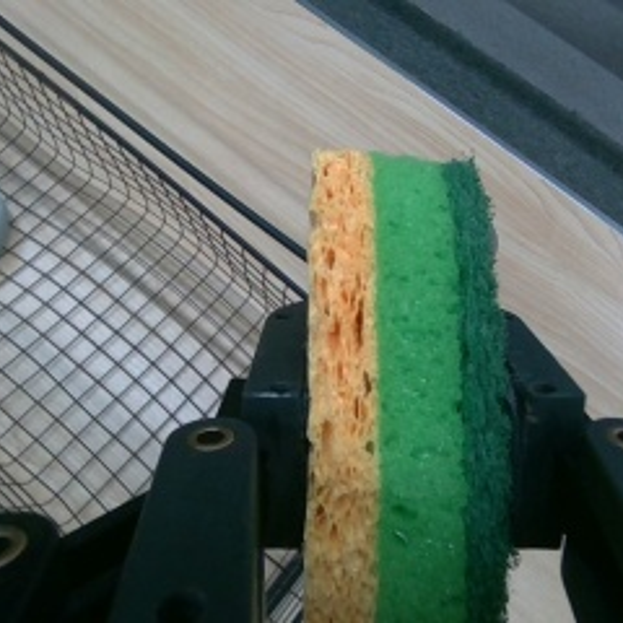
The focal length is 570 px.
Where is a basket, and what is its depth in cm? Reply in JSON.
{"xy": [24, 382], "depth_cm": 27.9}
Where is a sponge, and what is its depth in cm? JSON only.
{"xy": [408, 421], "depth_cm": 7.1}
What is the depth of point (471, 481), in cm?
6.8
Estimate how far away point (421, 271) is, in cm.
7.8
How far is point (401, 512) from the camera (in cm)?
6.8
